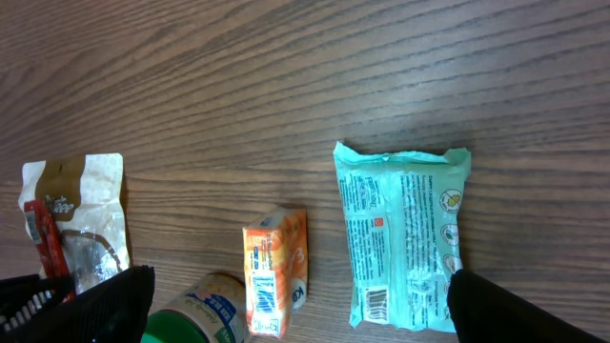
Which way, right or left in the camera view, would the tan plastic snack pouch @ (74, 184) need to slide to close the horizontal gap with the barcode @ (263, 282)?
Right.
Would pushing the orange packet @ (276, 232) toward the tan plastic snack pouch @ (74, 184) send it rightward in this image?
No.
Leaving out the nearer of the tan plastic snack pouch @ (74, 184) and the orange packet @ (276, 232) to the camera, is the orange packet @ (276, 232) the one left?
No.
